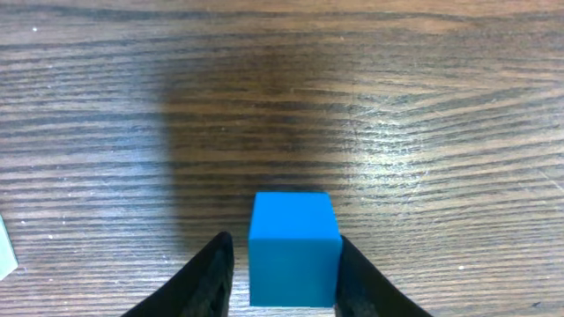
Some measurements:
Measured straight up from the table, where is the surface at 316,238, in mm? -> 25 mm
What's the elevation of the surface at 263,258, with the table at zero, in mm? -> 26 mm
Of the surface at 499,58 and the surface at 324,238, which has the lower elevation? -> the surface at 499,58
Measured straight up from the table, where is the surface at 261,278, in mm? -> 27 mm
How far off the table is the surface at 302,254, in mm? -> 26 mm
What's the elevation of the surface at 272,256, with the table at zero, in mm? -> 26 mm
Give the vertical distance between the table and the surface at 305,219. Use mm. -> 16 mm
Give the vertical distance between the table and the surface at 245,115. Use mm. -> 0 mm
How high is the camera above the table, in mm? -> 92 mm
